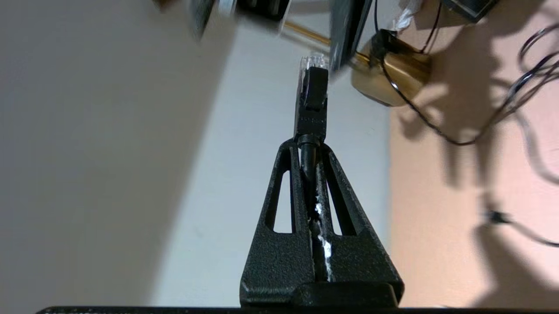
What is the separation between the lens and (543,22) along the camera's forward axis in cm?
40.7

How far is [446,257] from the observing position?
1.469 ft

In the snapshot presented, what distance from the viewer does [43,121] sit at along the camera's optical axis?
344mm

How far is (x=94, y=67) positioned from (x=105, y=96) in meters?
0.046

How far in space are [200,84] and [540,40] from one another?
51.3cm

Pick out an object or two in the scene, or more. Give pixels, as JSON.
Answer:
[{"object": "ethernet cable", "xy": [311, 104]}]

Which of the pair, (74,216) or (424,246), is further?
(424,246)

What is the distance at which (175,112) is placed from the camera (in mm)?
440

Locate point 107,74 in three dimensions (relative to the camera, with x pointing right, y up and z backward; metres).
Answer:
(-0.244, 0.122, -0.395)

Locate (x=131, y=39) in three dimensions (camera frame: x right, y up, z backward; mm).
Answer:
(-225, 184, -424)

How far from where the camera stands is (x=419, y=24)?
659 mm

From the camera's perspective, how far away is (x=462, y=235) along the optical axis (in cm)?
43.5

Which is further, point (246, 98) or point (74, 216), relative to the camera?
point (246, 98)

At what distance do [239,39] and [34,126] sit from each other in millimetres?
337

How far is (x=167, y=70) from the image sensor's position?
1.441ft

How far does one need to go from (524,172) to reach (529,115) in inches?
3.22

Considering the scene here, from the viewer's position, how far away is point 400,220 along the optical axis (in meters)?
0.570
